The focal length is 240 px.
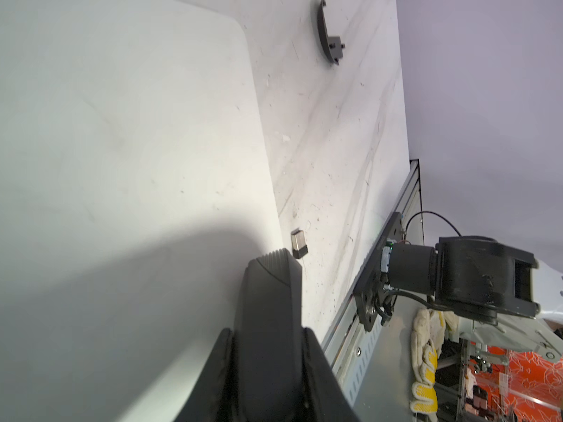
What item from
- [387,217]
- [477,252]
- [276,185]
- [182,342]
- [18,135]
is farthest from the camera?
[387,217]

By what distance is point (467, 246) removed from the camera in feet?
0.93

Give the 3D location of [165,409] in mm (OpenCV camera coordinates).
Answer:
(-51, 81, 102)

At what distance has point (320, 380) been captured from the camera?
6.7 centimetres

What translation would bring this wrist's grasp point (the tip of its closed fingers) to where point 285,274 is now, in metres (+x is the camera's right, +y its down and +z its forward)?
(0.007, -0.024, 0.004)

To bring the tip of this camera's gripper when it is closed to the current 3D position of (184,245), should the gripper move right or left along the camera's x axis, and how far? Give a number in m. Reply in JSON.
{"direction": "left", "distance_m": 0.039}

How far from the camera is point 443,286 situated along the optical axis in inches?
11.34

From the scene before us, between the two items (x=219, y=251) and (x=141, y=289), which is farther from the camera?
(x=219, y=251)

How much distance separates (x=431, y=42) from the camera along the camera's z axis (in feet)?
1.50

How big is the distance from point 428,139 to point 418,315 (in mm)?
381

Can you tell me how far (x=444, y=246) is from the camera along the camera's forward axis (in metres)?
0.31

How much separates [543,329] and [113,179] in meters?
1.15

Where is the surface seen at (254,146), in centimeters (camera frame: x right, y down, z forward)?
(-1.6, -3.5, 13.7)

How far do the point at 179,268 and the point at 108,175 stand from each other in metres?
0.04

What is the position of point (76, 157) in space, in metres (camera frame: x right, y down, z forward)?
(-0.067, -0.016, 0.074)

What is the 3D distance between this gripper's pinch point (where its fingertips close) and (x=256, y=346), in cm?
2.4

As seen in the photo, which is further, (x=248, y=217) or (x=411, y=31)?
(x=411, y=31)

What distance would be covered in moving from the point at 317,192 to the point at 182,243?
0.471 feet

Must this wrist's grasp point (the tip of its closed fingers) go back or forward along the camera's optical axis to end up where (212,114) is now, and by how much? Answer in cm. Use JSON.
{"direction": "forward", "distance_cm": 1.8}

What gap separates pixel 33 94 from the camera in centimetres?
6.5

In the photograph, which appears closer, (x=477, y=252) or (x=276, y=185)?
(x=276, y=185)

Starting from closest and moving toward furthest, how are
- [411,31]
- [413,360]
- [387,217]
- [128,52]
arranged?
1. [128,52]
2. [387,217]
3. [411,31]
4. [413,360]

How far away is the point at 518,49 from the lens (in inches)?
16.30

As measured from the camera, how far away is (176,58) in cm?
9.9

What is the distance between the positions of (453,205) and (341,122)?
494mm

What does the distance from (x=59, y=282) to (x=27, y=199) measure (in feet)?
0.09

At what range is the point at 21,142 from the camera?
0.06 m
